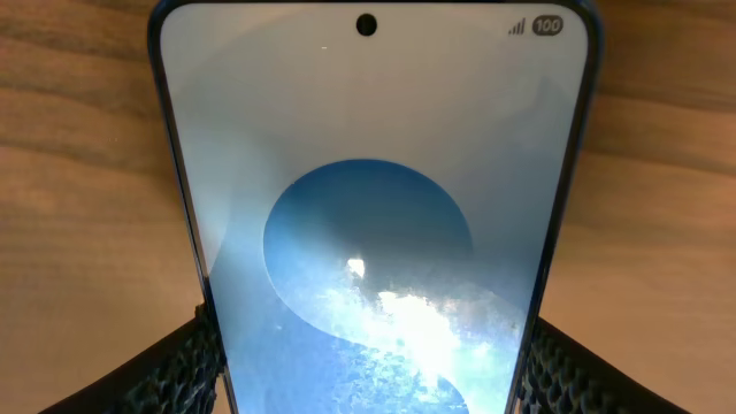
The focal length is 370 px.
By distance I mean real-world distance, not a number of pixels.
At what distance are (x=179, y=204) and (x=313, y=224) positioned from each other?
4.4 cm

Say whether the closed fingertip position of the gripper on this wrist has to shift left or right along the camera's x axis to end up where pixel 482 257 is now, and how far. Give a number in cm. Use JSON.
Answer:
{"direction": "right", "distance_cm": 2.4}

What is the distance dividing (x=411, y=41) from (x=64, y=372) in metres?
0.153

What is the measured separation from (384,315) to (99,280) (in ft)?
0.284

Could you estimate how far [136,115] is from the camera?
0.086 metres

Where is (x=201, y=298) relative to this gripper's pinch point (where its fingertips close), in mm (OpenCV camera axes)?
(-49, -7, 15)

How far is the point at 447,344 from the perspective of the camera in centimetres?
8.5

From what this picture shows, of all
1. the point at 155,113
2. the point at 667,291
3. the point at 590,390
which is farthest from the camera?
the point at 667,291

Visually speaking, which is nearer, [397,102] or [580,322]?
[397,102]

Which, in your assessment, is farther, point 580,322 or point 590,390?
point 580,322

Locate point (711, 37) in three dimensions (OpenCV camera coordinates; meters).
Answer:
(0.072, -0.036, 0.079)

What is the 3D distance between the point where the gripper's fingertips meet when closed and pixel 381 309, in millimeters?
18

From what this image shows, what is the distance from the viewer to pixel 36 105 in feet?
0.281

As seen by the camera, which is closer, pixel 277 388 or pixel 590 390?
pixel 590 390

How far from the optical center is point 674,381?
0.127 meters

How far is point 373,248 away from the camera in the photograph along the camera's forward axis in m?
0.077

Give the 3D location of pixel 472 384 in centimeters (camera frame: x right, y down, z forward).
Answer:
(2.4, 4.3, 8.9)

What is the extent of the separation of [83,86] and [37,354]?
0.318 feet

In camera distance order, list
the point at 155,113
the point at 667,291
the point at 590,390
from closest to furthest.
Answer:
the point at 590,390 < the point at 155,113 < the point at 667,291

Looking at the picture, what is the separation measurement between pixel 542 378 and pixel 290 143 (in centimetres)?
7.3

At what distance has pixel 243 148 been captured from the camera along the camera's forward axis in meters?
0.070

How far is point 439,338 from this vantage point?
3.33 inches

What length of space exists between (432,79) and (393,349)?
0.059 meters

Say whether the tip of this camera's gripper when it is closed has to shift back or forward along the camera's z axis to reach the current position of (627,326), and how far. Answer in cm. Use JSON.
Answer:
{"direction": "forward", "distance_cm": 2.0}

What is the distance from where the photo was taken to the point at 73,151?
0.091m

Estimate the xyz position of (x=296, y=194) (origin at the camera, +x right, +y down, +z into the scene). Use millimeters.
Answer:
(-15, -2, 73)

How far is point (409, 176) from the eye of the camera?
7.1 cm
